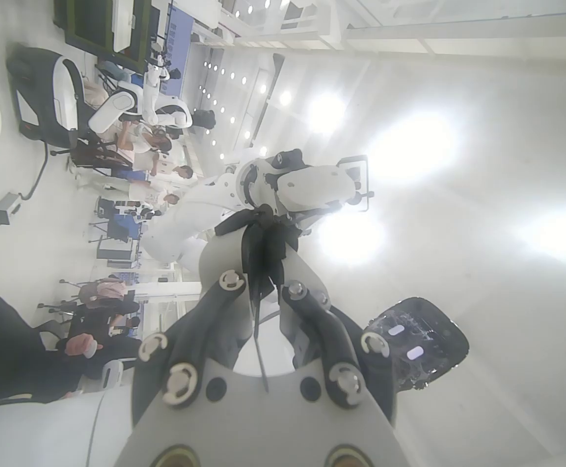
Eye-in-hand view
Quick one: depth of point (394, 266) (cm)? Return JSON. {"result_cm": 402.3}
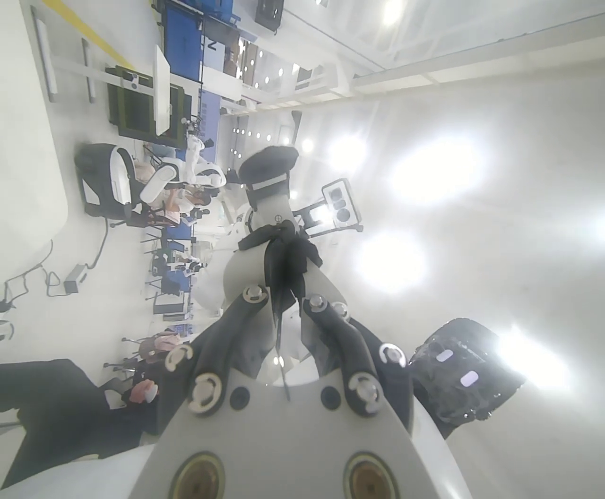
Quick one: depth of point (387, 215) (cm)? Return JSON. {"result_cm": 436.1}
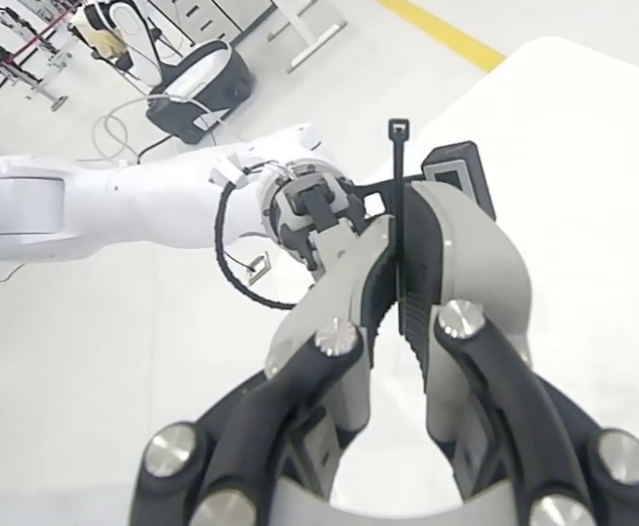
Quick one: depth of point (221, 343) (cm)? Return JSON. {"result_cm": 198.9}
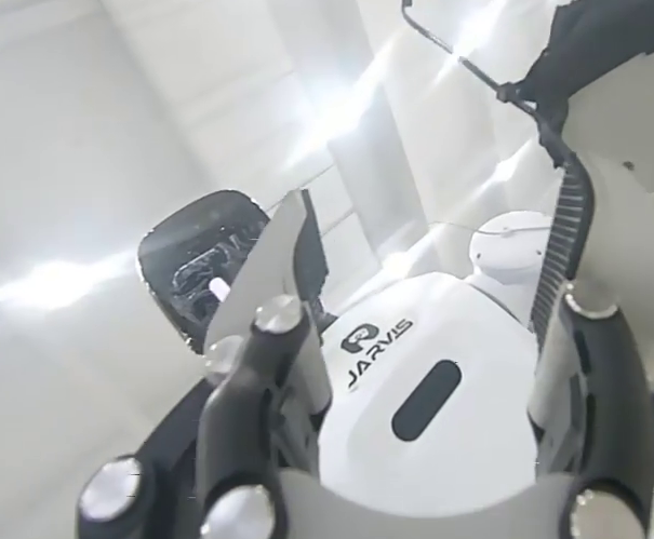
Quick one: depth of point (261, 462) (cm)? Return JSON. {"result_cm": 7.3}
